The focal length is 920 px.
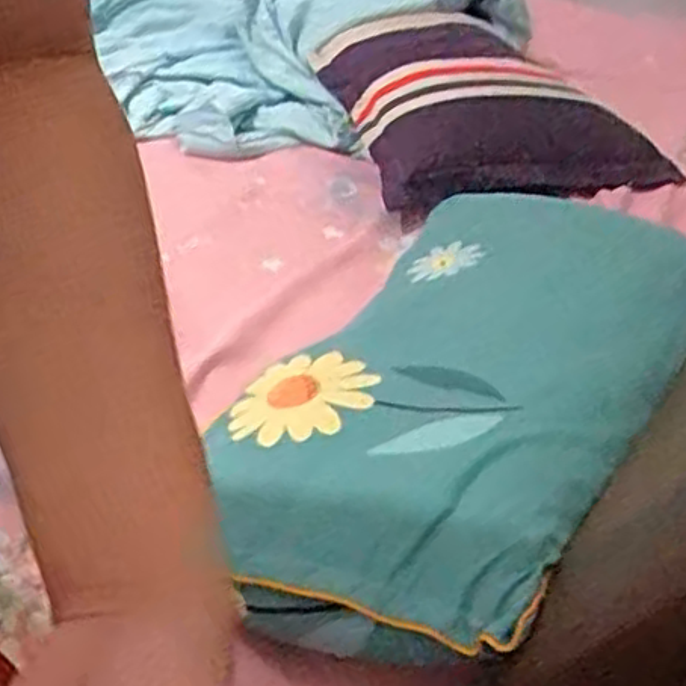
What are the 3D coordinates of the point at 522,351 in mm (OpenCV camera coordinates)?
(164, 8, 844)

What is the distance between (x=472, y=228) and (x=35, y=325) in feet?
2.472

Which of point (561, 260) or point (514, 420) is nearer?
point (514, 420)

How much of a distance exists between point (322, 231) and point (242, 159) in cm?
20.6

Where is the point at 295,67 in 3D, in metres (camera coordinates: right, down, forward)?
(-0.069, -0.402, 1.342)

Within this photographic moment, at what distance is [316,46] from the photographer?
1.328 metres

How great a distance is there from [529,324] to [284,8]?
2.490 ft

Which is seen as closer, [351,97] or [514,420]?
[514,420]

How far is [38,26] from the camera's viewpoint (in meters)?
0.359

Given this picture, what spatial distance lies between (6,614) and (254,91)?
89.5 cm

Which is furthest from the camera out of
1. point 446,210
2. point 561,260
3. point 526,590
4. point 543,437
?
point 446,210

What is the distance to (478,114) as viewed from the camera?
116.6 centimetres

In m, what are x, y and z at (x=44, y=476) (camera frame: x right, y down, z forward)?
(-0.103, 0.046, 0.315)

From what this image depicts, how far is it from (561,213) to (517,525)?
53.9cm

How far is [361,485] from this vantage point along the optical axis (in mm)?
656

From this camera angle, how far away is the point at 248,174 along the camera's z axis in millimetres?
1233

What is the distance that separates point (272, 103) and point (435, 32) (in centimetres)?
25.1

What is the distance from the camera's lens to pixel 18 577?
68.7cm

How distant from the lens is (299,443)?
69.6 cm

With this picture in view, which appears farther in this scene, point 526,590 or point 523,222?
point 523,222

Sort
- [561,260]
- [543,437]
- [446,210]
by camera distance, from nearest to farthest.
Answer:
[543,437]
[561,260]
[446,210]

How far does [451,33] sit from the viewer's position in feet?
4.131

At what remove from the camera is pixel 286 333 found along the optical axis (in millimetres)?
1039
